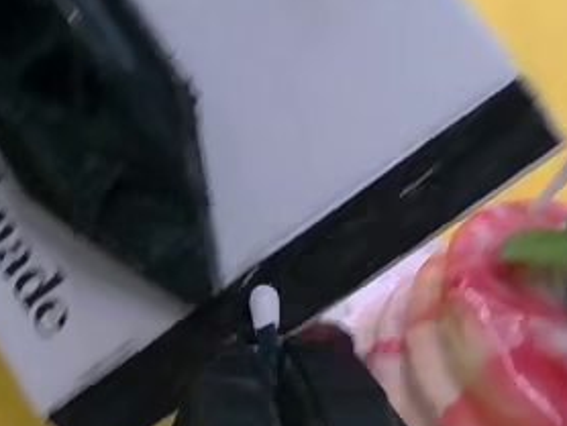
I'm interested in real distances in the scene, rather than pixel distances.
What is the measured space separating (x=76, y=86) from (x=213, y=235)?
2.8cm

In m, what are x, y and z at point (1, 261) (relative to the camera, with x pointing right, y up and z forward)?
(-0.043, -0.007, 0.118)

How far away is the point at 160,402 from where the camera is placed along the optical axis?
0.11 metres

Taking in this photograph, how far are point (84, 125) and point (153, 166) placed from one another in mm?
11

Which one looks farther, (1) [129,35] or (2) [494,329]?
(2) [494,329]

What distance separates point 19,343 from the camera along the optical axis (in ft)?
0.38

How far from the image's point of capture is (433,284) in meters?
0.20

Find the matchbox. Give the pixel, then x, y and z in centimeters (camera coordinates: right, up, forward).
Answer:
(225, 104), at (-0.8, 1.5, 11.3)

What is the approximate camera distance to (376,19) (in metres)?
0.11

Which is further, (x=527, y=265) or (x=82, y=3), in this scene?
(x=527, y=265)

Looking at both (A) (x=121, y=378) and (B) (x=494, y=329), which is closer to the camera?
(A) (x=121, y=378)

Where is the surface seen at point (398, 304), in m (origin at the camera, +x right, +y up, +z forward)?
(0.030, -0.024, 0.209)

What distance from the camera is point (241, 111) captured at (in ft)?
0.37

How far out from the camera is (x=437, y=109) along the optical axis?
0.364 ft

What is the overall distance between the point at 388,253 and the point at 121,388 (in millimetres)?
43

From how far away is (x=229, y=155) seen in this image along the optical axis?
11.3 cm

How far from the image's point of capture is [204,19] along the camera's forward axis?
4.53 inches

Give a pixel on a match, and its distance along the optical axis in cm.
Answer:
[262,304], 11.0 cm

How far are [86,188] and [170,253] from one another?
0.048ft
